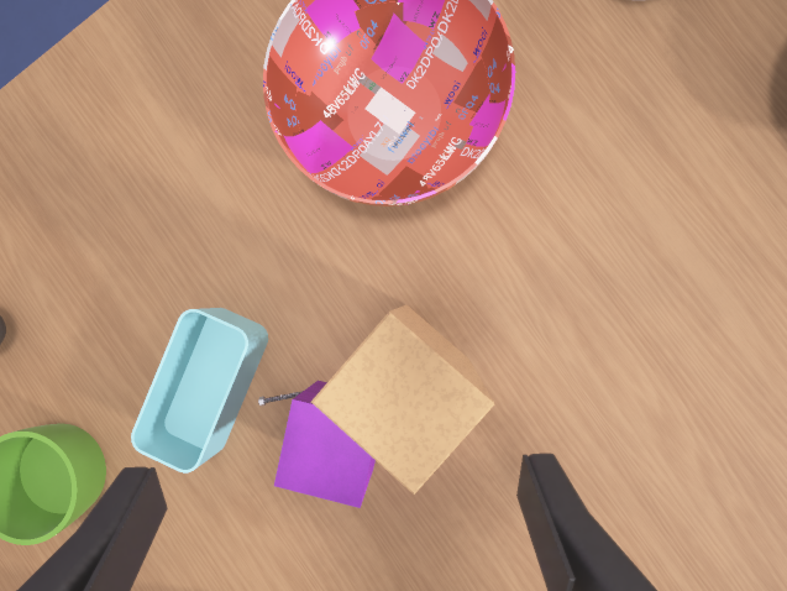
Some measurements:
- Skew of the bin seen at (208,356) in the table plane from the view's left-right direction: 67°
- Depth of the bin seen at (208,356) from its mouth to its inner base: 2.9 centimetres
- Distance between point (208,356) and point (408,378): 16.5 centimetres
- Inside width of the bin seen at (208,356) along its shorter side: 3.7 centimetres
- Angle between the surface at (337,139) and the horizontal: 32°
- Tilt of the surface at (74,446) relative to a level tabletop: 85°
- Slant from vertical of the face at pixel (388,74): 90°
